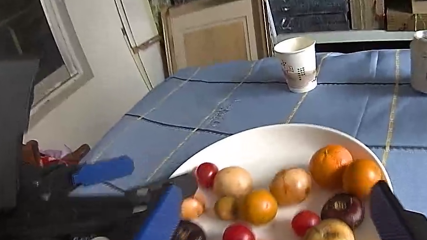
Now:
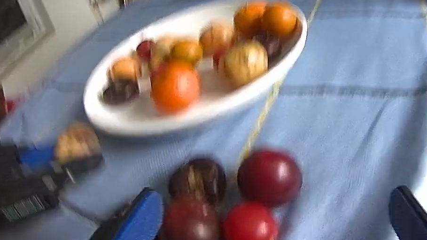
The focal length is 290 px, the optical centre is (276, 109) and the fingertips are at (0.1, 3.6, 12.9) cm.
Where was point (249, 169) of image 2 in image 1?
out of view
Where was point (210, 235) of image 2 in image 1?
out of view
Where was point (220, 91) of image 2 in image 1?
out of view
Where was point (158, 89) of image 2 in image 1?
out of view
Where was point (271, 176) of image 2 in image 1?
out of view
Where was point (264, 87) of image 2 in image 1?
out of view
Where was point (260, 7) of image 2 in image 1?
[340, 155]
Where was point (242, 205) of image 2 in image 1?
out of view
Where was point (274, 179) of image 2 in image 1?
out of view
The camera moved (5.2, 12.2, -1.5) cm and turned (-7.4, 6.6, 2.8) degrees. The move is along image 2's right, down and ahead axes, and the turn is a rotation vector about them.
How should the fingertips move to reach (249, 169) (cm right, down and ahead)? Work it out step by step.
In image 1: out of view, so can't triangulate
Depth ~ 16.4 cm
Right of the camera = (x - centre x) * depth / focal length = (249 - 276) * 16.4 / 290 = -1.5 cm
Down from the camera = (y - centre y) * depth / focal length = (169 - 109) * 16.4 / 290 = 3.4 cm
Offset = (right, down, depth) - fingertips = (-1.5, 3.4, 16.4) - (0.1, 3.6, 12.9) = (-1.6, -0.2, 3.5) cm
Between the fingers? no
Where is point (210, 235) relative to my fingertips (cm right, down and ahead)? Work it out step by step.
In image 1: out of view, so can't triangulate
Depth ~ 14.2 cm
Right of the camera ~ -3.5 cm
Down from the camera ~ 6.7 cm
Offset = (right, down, depth) - fingertips = (-3.5, 6.7, 14.2) - (0.1, 3.6, 12.9) = (-3.6, 3.1, 1.3) cm
Between the fingers? no
